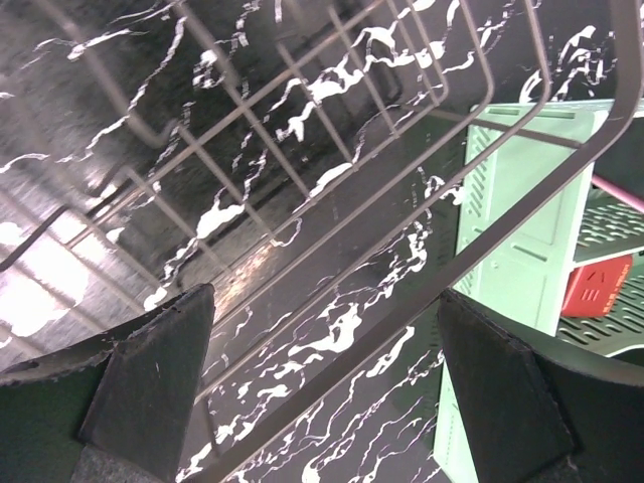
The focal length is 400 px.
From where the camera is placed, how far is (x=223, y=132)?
0.210 meters

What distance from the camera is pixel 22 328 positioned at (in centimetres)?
20.6

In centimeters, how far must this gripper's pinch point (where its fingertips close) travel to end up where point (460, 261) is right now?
5.5

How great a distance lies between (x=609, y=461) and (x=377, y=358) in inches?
10.03

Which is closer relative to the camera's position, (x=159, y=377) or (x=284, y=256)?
(x=159, y=377)

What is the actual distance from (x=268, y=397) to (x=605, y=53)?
0.356 m

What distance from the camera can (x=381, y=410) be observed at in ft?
1.093

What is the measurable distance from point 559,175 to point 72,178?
0.725 feet

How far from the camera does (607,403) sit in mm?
60

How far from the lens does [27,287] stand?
0.200 m

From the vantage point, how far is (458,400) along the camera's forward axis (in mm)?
125

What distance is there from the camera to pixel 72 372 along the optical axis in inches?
2.76

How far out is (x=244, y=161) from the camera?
219 mm

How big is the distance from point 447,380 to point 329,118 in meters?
0.247

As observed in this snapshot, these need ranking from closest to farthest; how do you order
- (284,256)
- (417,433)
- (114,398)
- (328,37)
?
(114,398)
(328,37)
(284,256)
(417,433)

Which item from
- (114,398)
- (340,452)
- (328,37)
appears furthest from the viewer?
(340,452)

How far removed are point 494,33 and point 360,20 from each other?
96 millimetres

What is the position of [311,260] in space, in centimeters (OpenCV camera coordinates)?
(-0.9, 0.9, 25.8)

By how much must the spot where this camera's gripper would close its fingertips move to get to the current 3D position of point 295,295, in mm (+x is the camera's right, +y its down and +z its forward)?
(-18, 13, 112)

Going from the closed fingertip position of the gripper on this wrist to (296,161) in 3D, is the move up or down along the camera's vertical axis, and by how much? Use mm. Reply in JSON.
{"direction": "up", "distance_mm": 69}

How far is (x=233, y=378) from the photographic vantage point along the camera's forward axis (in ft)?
0.874

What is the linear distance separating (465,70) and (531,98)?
0.064 meters

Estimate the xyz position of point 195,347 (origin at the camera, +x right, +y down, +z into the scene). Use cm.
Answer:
(-4.3, 3.4, 13.0)

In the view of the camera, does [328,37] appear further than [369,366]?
No

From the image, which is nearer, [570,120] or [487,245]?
[487,245]

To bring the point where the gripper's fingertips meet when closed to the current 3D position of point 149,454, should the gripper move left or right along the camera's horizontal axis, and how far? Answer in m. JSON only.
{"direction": "left", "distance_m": 0.042}

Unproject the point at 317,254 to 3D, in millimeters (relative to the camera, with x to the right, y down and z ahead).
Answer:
(-6, 5, 258)
